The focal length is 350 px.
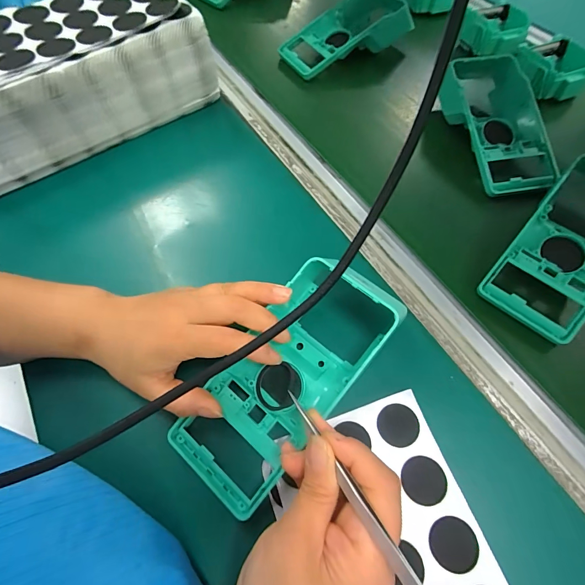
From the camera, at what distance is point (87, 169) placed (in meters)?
0.397

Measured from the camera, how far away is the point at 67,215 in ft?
1.312

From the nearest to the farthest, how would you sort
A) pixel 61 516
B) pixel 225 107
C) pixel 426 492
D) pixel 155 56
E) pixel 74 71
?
pixel 61 516, pixel 426 492, pixel 74 71, pixel 155 56, pixel 225 107

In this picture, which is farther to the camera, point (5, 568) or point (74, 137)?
point (74, 137)

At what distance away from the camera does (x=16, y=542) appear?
0.155 m

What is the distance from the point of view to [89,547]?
0.560 feet

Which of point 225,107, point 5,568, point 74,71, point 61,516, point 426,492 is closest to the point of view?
point 5,568

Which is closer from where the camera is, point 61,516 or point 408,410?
point 61,516

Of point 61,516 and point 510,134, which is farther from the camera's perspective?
point 510,134

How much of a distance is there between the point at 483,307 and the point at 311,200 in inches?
7.81

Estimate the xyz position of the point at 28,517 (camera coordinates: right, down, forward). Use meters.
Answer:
(-0.125, 0.107, 0.164)

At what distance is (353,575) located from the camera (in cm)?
15.5

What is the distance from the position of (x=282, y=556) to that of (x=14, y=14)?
1.738 feet

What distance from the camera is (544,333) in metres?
0.288

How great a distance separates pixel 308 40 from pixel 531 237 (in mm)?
408

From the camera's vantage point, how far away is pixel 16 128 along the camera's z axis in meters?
0.330

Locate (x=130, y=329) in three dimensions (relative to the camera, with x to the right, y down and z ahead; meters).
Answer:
(-0.111, 0.026, 0.237)

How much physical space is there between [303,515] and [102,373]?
7.58 inches

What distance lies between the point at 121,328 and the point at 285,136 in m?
0.295

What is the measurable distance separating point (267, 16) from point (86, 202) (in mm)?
434

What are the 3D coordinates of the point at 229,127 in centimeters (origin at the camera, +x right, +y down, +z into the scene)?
(-7.7, -20.2, 42.4)

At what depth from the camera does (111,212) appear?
41.2 centimetres

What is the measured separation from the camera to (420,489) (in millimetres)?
233
